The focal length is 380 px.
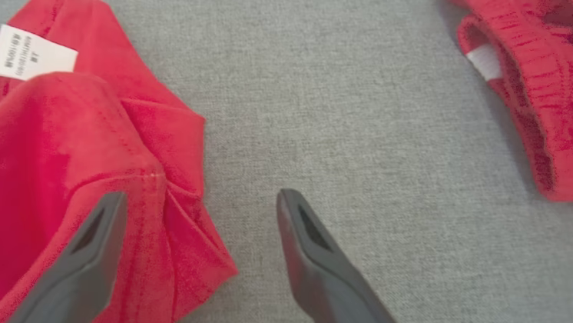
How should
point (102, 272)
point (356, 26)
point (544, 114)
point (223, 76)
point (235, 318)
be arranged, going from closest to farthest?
point (102, 272)
point (235, 318)
point (544, 114)
point (223, 76)
point (356, 26)

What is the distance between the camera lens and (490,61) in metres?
0.20

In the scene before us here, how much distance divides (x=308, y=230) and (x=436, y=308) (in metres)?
0.09

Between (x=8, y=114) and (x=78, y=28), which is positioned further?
(x=78, y=28)

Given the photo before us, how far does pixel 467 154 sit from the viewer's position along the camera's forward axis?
185 millimetres

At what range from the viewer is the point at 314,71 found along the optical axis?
0.20m

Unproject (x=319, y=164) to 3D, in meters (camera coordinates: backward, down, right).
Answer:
(-0.173, 0.001, 0.015)

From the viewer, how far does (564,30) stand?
0.18 meters

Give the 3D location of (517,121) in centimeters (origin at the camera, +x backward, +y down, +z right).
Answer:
(-19.2, -1.8, 10.5)

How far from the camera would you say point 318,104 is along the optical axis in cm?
18.8

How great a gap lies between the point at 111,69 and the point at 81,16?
0.04 meters

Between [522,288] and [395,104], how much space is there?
95 millimetres

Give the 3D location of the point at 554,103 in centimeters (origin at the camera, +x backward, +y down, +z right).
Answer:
(-16.9, -2.3, 10.7)

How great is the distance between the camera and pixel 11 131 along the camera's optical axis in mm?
109

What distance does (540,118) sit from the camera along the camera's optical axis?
0.547 feet

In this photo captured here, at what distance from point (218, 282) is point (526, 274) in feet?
0.41

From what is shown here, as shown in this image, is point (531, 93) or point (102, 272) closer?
point (102, 272)

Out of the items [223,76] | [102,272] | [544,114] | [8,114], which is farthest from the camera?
[223,76]

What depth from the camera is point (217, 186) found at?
16.2 centimetres

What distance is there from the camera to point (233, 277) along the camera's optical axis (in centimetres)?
14.5

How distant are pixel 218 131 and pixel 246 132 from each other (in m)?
0.01

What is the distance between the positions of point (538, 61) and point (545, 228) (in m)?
0.07

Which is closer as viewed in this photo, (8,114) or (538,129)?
(8,114)
